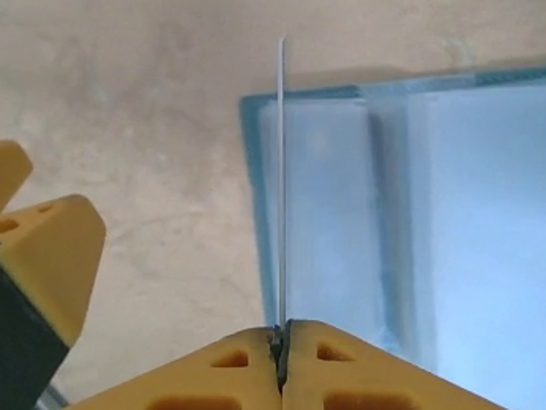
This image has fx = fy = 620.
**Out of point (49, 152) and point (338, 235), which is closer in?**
Of point (49, 152) and point (338, 235), the shallower in depth is point (338, 235).

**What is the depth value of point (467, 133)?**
The distance from the camera to point (467, 133) is 182 mm.

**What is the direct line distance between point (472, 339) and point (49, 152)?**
A straight line from point (472, 339) to point (49, 152) would be 305 mm long.

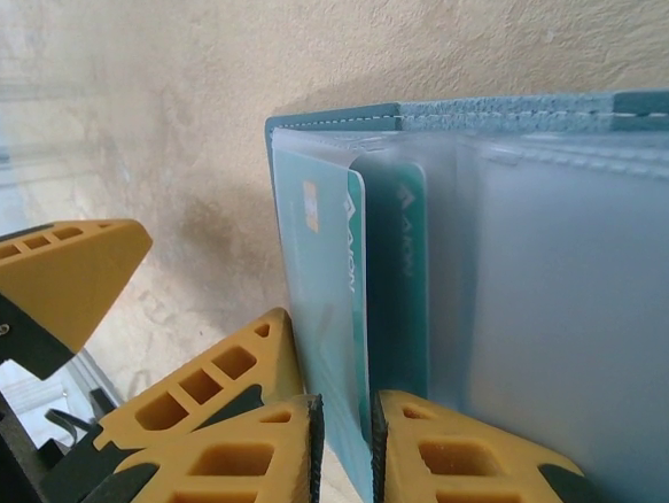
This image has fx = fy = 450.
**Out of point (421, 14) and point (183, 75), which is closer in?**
Of point (421, 14) and point (183, 75), the shallower in depth is point (421, 14).

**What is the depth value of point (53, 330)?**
The distance from the camera to point (53, 330) is 194 mm.

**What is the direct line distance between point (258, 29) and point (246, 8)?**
A straight line from point (258, 29) to point (246, 8) would be 8 mm long.

